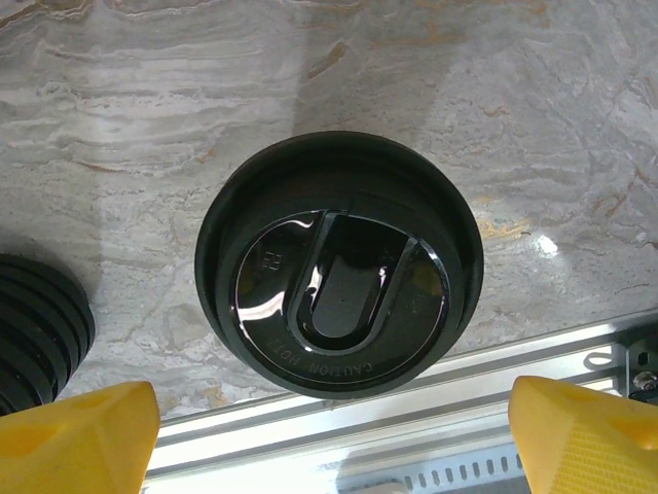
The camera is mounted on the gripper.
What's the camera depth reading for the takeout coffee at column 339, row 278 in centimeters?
11cm
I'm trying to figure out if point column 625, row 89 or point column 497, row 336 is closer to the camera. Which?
point column 625, row 89
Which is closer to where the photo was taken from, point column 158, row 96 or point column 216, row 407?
point column 158, row 96
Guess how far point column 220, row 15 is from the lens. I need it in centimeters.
19cm
